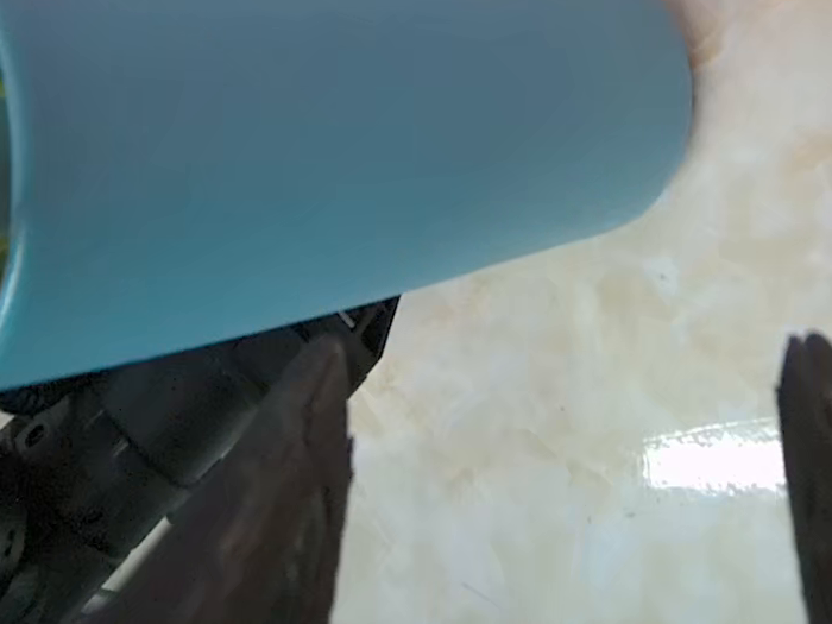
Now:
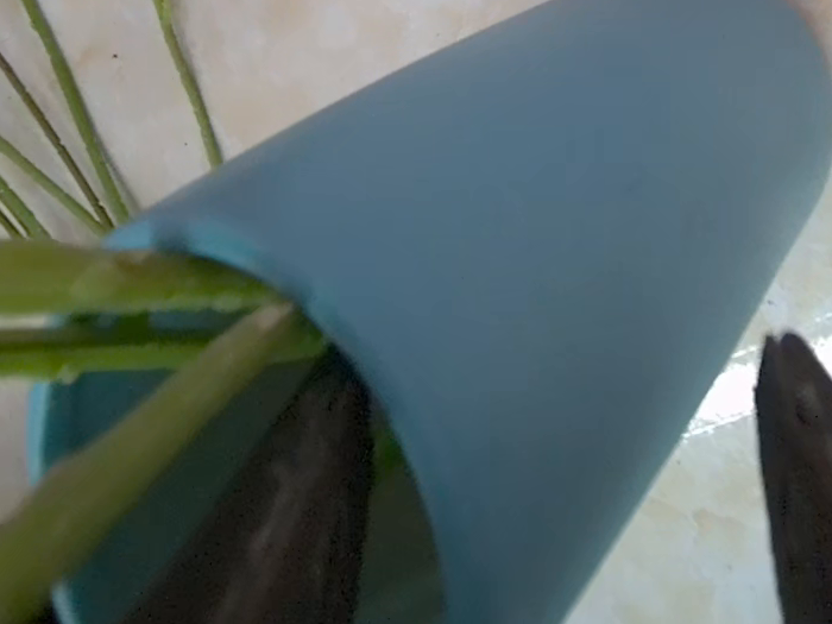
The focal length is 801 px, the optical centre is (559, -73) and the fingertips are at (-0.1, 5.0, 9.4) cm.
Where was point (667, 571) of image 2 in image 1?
[537, 508]
